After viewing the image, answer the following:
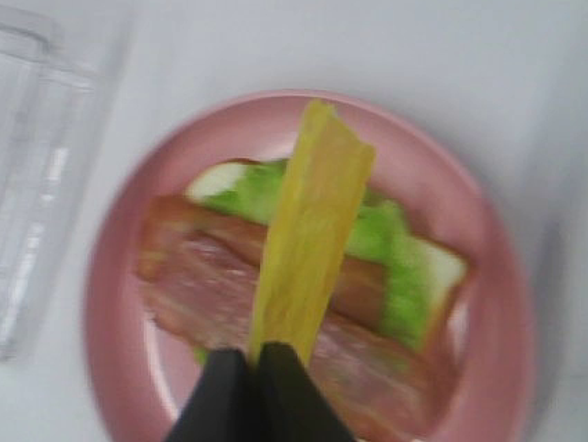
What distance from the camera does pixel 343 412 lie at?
11.33 inches

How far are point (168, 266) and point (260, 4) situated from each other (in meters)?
0.15

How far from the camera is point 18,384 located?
37.3 cm

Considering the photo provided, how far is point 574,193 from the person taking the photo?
12.12 inches

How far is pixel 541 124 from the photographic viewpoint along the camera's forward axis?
316 mm

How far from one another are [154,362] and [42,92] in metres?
0.17

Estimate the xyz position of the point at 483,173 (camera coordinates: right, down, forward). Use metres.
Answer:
(0.085, -0.021, 0.319)

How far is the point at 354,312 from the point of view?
29.4cm

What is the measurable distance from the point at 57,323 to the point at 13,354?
3.3cm

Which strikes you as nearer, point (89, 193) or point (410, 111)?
point (410, 111)

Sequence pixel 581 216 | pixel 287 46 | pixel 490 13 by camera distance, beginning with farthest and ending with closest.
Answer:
1. pixel 287 46
2. pixel 490 13
3. pixel 581 216

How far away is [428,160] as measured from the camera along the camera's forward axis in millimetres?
303

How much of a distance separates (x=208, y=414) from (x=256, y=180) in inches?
9.11

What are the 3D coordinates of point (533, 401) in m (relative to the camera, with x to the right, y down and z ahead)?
(0.099, 0.075, 0.301)

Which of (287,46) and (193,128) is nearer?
(193,128)

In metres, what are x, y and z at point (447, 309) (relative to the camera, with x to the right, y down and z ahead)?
(0.064, 0.037, 0.296)

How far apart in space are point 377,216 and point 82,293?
0.482 feet

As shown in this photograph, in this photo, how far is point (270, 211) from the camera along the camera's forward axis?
0.32 metres

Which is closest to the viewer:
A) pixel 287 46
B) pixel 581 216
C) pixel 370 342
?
pixel 370 342

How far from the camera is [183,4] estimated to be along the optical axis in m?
0.37

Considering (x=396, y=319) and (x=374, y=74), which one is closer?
(x=396, y=319)

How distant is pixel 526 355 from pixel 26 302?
25.9cm

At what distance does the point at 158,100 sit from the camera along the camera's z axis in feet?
1.22
